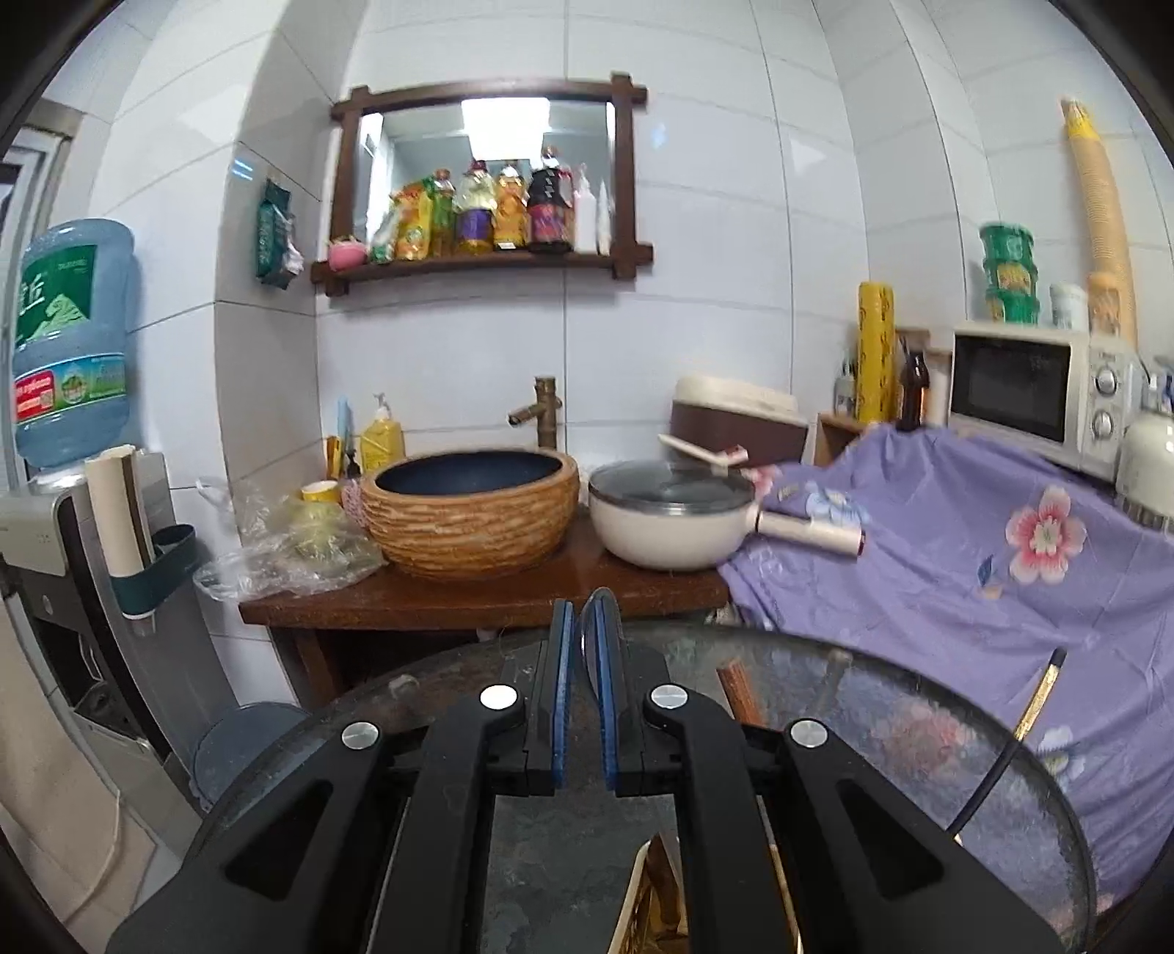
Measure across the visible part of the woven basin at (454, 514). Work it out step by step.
Physical size: about 33.7 cm
Edge pixels: (367, 521), (576, 507)
Size in the image = sqrt((576 - 367)^2 + (521 - 507)^2) = 209 px
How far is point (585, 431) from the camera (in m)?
1.045
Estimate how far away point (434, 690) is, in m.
0.441
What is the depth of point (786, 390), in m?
1.089
